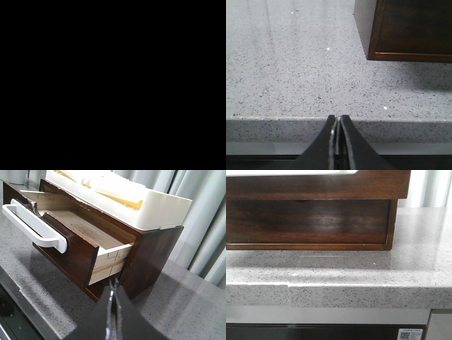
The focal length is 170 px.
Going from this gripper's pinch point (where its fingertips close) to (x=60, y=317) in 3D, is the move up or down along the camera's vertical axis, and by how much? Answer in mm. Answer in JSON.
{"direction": "down", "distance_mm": 105}

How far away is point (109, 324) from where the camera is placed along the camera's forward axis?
72 mm

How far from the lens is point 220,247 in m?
0.72

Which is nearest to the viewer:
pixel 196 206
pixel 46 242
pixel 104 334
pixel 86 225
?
pixel 104 334

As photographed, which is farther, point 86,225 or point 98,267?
point 86,225

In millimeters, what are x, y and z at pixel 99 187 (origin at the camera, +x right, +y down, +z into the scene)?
(-32, -133, 364)

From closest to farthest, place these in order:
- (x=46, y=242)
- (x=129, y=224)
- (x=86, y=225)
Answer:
(x=46, y=242) → (x=129, y=224) → (x=86, y=225)

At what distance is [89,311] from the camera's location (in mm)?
399

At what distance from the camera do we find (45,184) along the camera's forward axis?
46.5cm

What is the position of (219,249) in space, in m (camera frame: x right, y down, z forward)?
(0.439, -0.008, 0.727)

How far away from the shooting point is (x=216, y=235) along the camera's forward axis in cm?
70.2

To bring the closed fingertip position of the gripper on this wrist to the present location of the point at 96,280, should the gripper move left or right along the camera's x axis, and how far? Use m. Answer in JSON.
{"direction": "left", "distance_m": 0.033}

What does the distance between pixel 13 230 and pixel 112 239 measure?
1.220ft

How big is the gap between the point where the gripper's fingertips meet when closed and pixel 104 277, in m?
0.20

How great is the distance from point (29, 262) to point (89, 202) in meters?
0.25

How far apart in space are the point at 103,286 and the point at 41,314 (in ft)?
0.46

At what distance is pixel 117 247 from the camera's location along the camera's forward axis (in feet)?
1.02

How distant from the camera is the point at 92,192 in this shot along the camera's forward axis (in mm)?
376

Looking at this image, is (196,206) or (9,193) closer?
(9,193)

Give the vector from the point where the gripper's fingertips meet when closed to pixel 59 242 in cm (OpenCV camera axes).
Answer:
(-9.2, -4.7, 17.3)

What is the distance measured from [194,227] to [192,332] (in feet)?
1.42

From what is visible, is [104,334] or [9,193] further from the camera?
[9,193]

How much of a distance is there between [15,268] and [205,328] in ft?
1.71

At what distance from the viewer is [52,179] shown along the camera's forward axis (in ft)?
1.50

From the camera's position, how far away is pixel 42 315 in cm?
35.4

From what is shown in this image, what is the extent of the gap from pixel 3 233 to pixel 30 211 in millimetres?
305

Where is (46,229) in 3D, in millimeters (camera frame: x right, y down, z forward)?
(-122, -40, 310)
